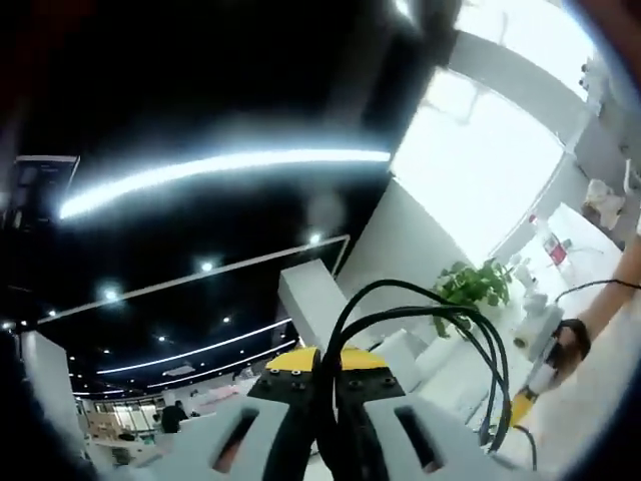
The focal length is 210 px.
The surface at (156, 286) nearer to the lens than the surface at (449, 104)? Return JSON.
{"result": false}

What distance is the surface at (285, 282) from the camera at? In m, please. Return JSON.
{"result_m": 3.23}

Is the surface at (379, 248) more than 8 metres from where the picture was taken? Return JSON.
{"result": false}

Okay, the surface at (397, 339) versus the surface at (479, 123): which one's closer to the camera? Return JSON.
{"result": "surface at (397, 339)"}

